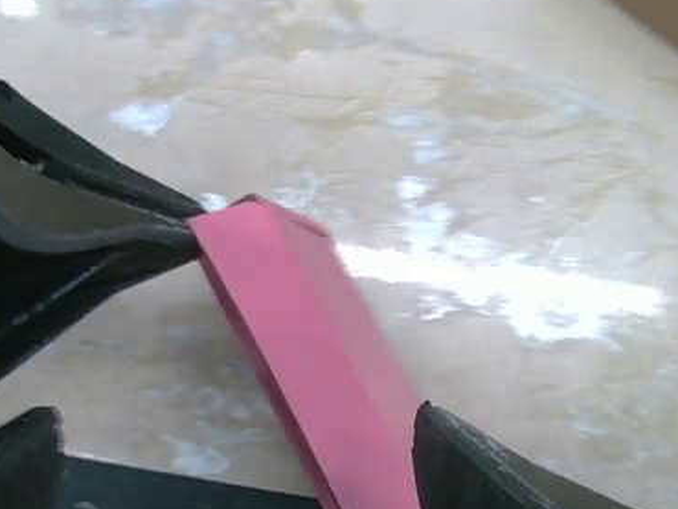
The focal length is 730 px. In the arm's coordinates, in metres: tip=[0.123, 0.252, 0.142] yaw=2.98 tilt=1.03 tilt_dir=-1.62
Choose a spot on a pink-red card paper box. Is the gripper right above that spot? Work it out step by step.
Pink-red card paper box: pixel (342, 397)
Spot straight below the gripper: (296, 431)
Error right in the image ≈ 0.020 m
Error up in the image ≈ 0.007 m
Image right, in the arm's axes = (cos(yaw), sin(yaw)) = (cos(2.98), sin(2.98)) = (-0.987, 0.161)
Image up, in the arm's axes = (-sin(yaw), cos(yaw)) = (-0.161, -0.987)
Move = error right · image right + error up · image up = 0.020 · (-0.987, 0.161) + 0.007 · (-0.161, -0.987) = (-0.021, -0.004) m
New position = tip + move = (0.123, 0.252) + (-0.021, -0.004) = (0.102, 0.248) m
Length of the move = √((-0.021)² + (-0.004)²) = 0.021 m
Lined up (within 0.02 m)? 0.021 ≥ 0.02, so no
